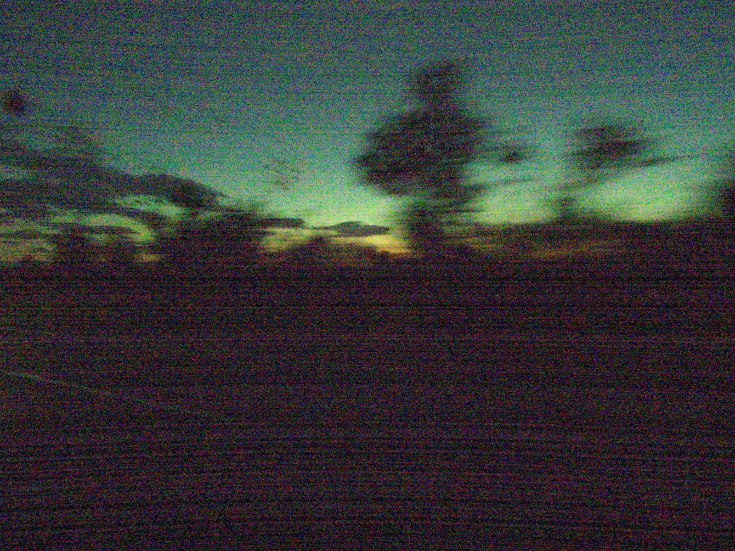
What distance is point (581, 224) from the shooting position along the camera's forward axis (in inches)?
605

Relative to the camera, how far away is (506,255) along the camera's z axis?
53.1 feet

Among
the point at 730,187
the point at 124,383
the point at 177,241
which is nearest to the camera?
the point at 124,383

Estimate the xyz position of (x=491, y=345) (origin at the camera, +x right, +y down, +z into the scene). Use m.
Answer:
(3.09, 1.69, 11.27)

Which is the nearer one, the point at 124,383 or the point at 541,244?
the point at 124,383

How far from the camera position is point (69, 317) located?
71.4ft

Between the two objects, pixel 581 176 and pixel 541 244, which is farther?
pixel 541 244

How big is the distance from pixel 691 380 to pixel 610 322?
4142mm

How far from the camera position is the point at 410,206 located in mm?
16793

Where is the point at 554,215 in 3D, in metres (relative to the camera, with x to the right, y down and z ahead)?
(6.55, -2.03, 16.03)

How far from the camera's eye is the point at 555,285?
14.9 meters

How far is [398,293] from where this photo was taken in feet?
59.1

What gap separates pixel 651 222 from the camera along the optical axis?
14212 millimetres

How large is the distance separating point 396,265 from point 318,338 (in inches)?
220

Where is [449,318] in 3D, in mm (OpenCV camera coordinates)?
(2734, 1385, 15108)

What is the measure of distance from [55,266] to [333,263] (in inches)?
948

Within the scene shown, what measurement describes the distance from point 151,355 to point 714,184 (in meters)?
14.8

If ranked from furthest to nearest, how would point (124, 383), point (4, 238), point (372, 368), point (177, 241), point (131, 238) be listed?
point (4, 238) > point (131, 238) > point (177, 241) > point (372, 368) > point (124, 383)

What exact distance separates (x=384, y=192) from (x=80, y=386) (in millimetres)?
14117

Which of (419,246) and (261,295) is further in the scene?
(261,295)

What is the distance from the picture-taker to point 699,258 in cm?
1324

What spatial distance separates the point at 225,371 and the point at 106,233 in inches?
1084

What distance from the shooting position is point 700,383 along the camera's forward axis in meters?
7.28
